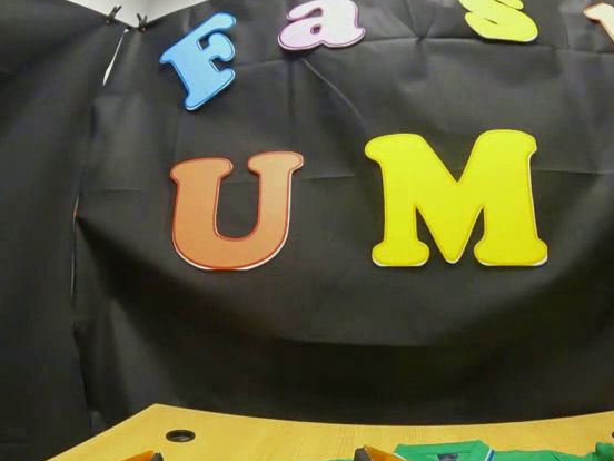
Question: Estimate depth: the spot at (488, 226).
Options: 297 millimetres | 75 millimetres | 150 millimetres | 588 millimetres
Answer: 588 millimetres

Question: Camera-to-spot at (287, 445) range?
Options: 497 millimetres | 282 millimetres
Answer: 497 millimetres

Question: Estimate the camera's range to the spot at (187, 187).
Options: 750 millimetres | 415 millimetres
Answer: 750 millimetres

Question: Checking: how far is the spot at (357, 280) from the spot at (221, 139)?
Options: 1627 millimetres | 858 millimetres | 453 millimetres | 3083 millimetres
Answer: 453 millimetres

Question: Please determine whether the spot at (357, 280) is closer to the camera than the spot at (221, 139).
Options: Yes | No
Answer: Yes

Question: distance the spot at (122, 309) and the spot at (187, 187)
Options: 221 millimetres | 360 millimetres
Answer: 360 millimetres

